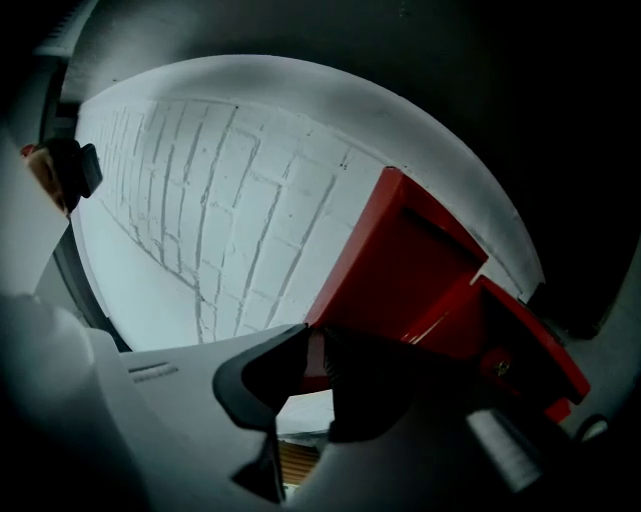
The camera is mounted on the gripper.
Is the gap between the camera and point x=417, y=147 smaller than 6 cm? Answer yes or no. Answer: no
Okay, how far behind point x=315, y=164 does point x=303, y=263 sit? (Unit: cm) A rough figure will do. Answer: about 6 cm
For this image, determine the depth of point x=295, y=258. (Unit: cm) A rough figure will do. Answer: about 24 cm
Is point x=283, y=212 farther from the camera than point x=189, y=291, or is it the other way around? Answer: point x=189, y=291
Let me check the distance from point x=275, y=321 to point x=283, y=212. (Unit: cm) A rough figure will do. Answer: about 22 cm
